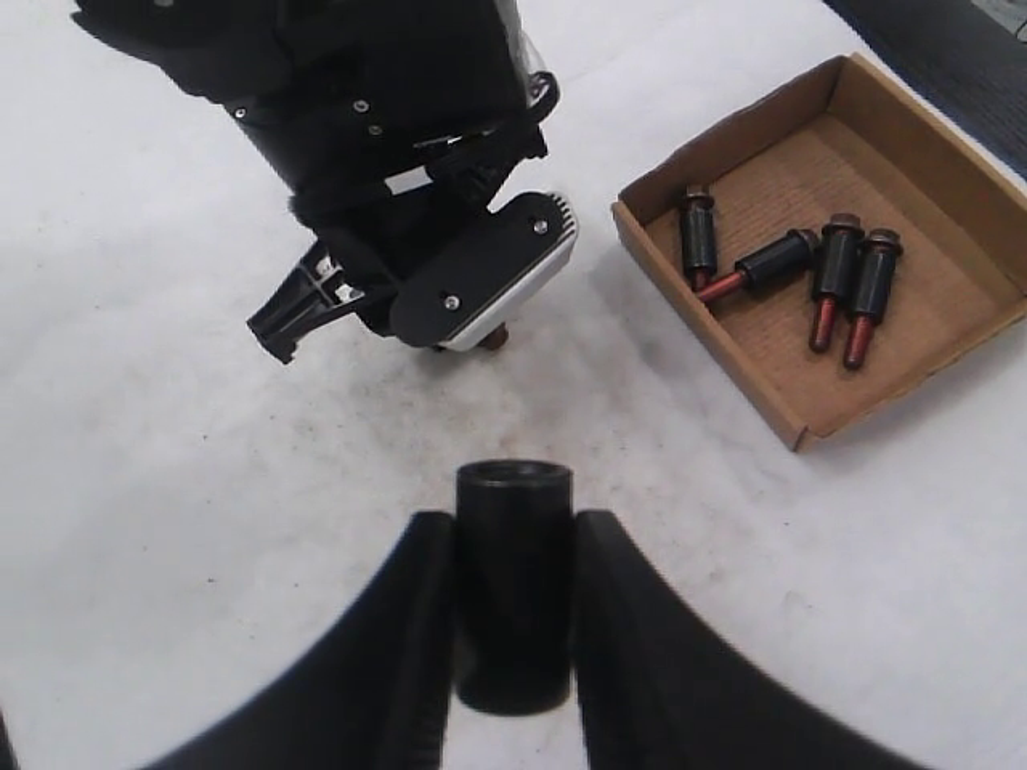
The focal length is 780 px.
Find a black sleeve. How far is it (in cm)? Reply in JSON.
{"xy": [515, 586], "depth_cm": 10.9}
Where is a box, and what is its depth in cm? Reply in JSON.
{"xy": [706, 329], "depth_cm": 38.3}
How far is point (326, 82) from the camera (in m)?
0.239
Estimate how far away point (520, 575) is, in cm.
10.9
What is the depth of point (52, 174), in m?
0.540
